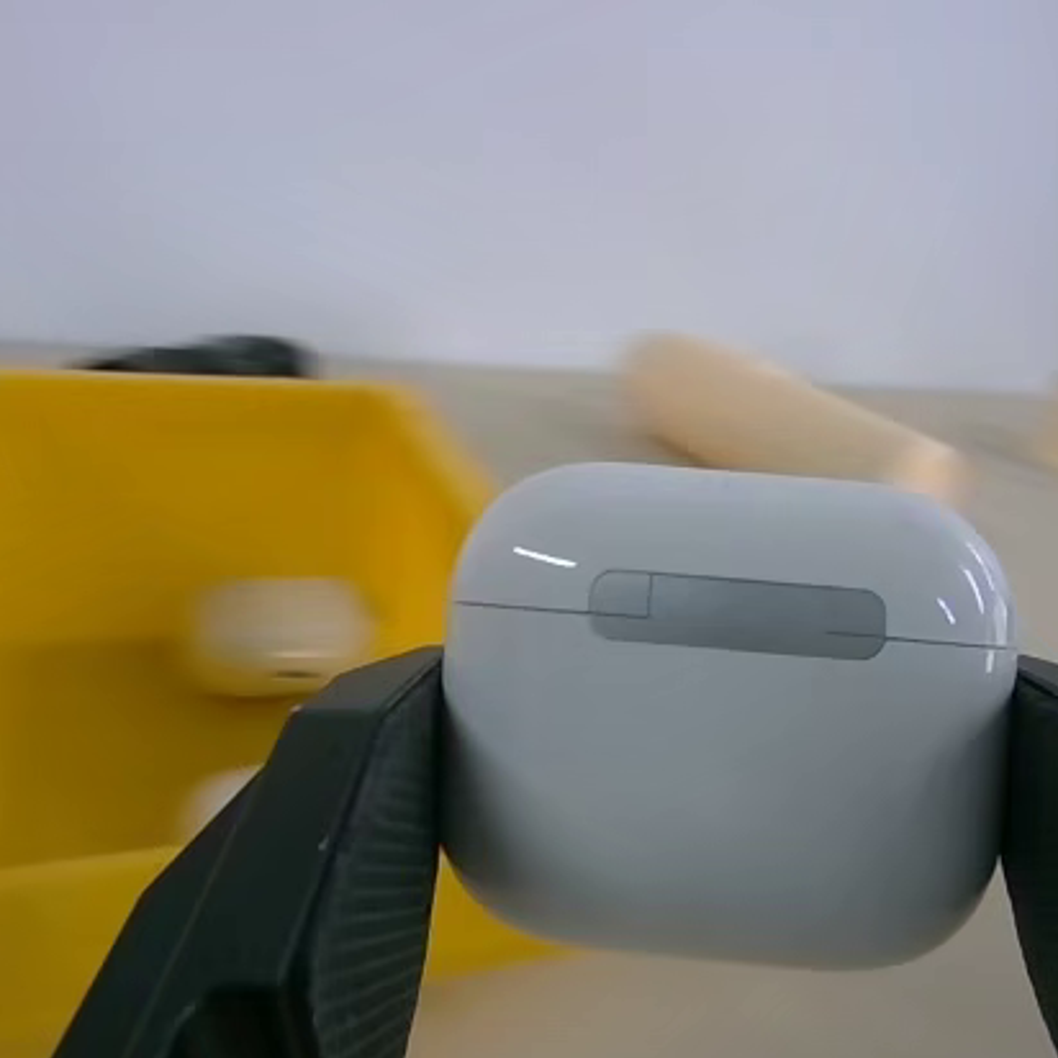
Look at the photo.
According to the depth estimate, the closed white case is 8.7 centimetres from the camera.
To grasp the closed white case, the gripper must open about 5.0 centimetres.
